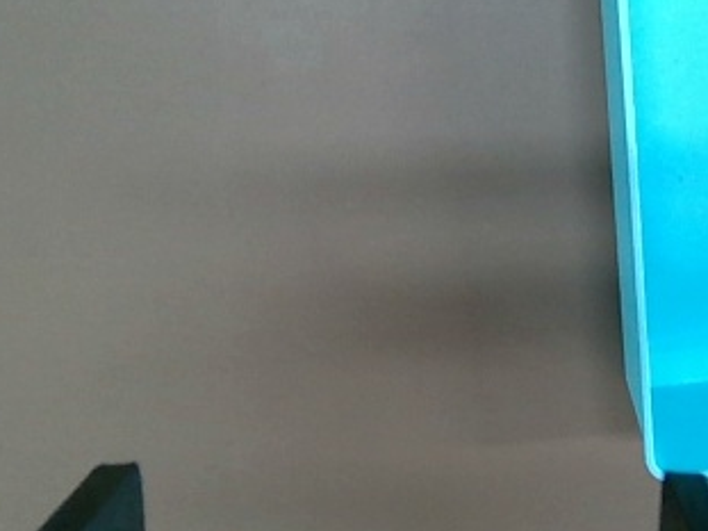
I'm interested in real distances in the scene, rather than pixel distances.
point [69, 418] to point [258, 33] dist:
0.280 m
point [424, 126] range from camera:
0.537 m
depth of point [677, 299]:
0.549 m
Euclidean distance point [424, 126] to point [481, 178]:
0.048 m
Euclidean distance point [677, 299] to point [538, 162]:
0.127 m
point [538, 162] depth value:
0.536 m
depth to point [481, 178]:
0.542 m
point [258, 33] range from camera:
0.533 m
